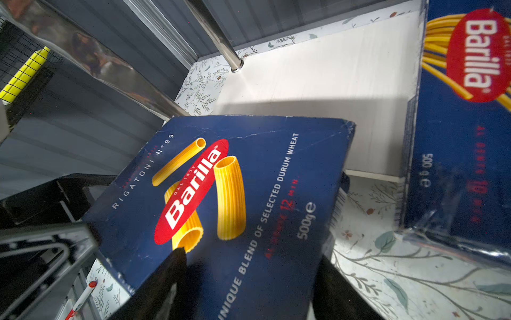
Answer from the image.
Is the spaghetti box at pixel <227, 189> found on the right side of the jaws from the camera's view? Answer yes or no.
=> No.
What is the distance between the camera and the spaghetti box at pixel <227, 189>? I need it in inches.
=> 4.6
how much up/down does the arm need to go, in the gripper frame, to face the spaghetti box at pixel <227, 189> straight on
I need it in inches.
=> up 0.7
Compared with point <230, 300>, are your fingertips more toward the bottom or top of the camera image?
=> Top.
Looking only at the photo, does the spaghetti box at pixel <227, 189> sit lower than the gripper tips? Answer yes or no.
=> No.
